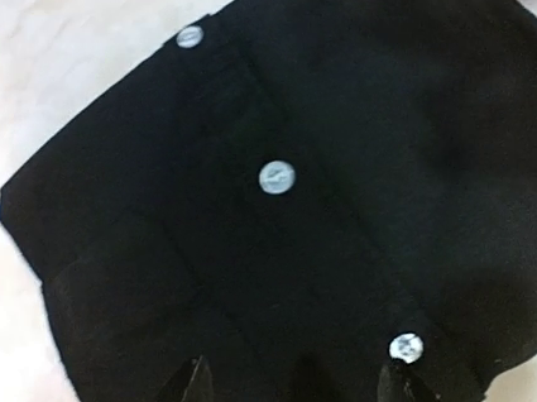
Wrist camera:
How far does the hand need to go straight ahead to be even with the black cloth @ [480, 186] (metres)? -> 0.082 metres in the pointing direction.
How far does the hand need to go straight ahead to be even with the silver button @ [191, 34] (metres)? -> 0.149 metres in the pointing direction.
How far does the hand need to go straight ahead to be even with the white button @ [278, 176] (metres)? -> 0.096 metres in the pointing direction.
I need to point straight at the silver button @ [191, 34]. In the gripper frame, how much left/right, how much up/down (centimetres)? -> The sideways and vertical offset from the gripper's axis to the silver button @ [191, 34] is 5.2 centimetres to the left and 5.6 centimetres up.
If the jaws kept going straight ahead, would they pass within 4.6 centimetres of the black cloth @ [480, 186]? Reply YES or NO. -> NO.
